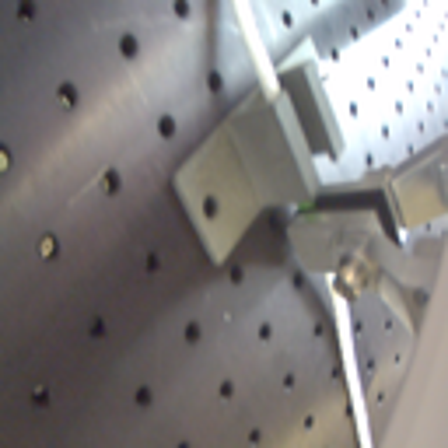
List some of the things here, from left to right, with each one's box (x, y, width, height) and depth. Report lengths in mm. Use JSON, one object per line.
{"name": "gray metal bracket", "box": [175, 38, 168, 228], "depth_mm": 137}
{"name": "white rod", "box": [234, 0, 46, 102], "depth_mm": 131}
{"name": "white rod", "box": [326, 273, 48, 175], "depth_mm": 177}

